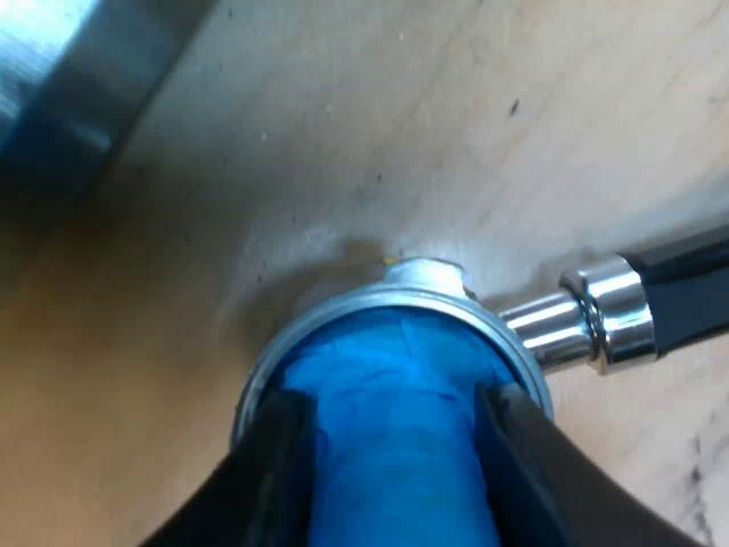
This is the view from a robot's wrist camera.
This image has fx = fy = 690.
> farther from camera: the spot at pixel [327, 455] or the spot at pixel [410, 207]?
The spot at pixel [410, 207].
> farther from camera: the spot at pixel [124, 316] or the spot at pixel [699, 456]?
The spot at pixel [699, 456].
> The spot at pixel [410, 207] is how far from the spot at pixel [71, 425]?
90 mm.
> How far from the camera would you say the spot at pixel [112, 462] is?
156 mm.
